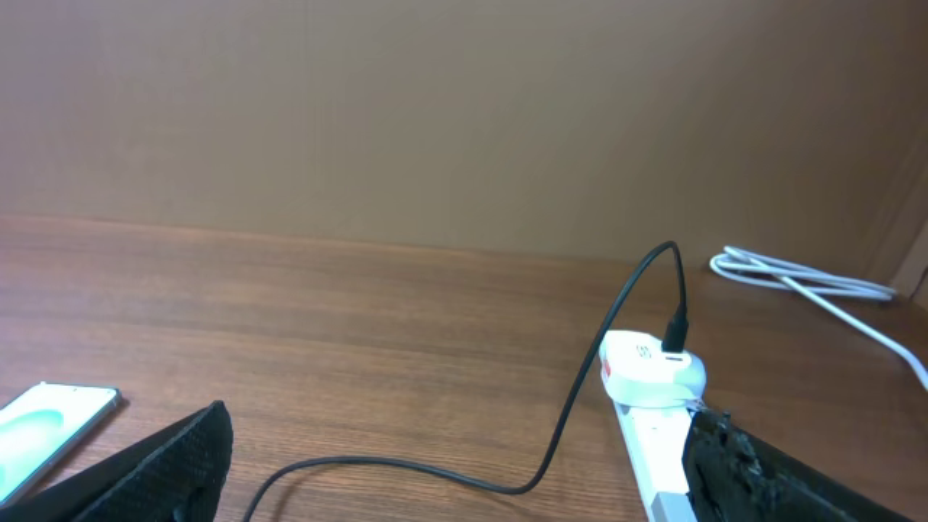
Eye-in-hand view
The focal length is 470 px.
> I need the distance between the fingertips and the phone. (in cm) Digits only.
37
